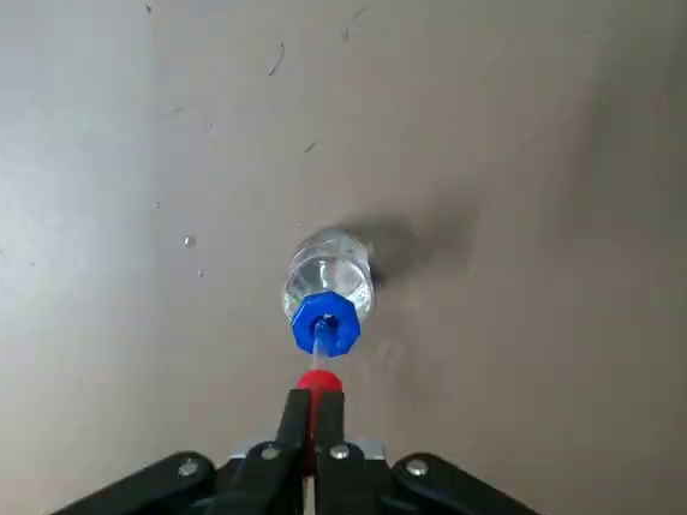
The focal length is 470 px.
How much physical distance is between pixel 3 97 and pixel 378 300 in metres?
0.29

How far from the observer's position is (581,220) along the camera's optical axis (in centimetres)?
33.9

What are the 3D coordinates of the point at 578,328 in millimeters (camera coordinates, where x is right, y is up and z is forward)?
(186, -56, 367)

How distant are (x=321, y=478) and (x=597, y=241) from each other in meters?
0.32

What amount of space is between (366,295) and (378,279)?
0.07m

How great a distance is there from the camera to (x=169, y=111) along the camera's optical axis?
309mm

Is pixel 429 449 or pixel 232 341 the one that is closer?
pixel 232 341

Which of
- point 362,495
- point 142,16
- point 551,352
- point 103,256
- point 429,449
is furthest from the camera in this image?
point 429,449

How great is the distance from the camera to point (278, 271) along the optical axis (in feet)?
1.14

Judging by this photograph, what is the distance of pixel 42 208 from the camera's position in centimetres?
32.9

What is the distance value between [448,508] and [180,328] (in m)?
0.31

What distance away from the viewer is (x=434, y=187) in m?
0.33

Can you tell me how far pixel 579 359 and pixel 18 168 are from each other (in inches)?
17.53

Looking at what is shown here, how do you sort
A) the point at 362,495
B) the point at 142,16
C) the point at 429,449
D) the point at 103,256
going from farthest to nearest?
1. the point at 429,449
2. the point at 103,256
3. the point at 142,16
4. the point at 362,495

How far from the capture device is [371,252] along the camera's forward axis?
34.4 cm

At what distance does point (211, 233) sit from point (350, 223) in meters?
0.10

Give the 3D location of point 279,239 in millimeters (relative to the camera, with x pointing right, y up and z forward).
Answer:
(-47, 13, 340)

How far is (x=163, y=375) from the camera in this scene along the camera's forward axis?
0.37m

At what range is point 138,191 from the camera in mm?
326

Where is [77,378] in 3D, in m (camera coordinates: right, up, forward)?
(-0.214, -0.098, 0.374)

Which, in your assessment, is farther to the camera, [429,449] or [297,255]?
[429,449]

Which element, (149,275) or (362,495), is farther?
(149,275)

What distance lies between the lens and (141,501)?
9.2cm
